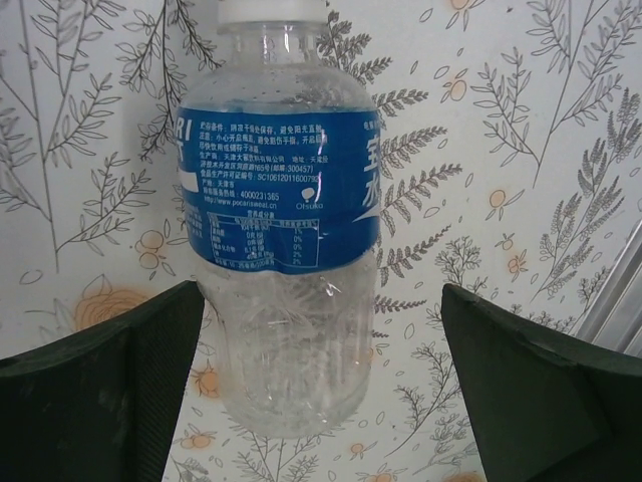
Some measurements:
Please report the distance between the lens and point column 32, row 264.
Roughly 0.166 m from the viewpoint.
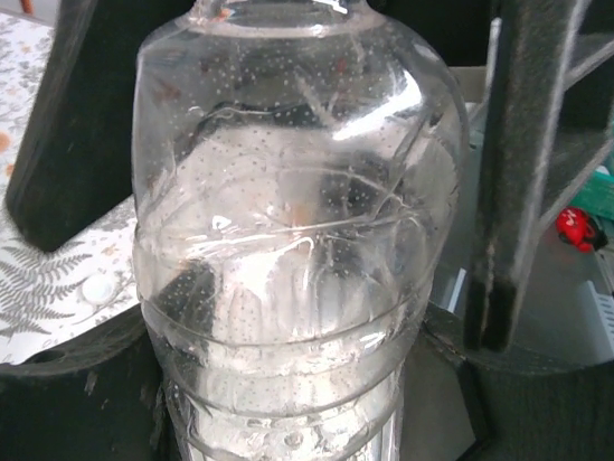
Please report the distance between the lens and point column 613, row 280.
Roughly 0.724 m from the viewpoint.
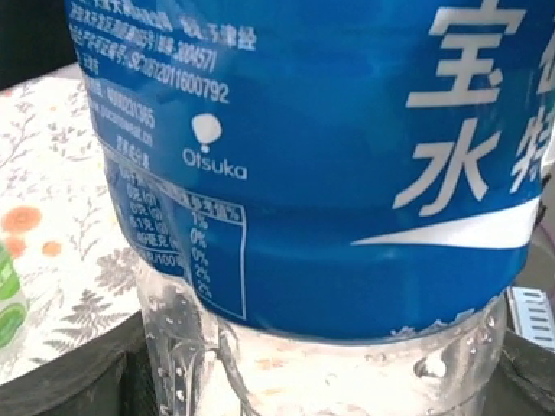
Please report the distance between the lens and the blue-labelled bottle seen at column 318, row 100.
Roughly 0.056 m from the viewpoint.
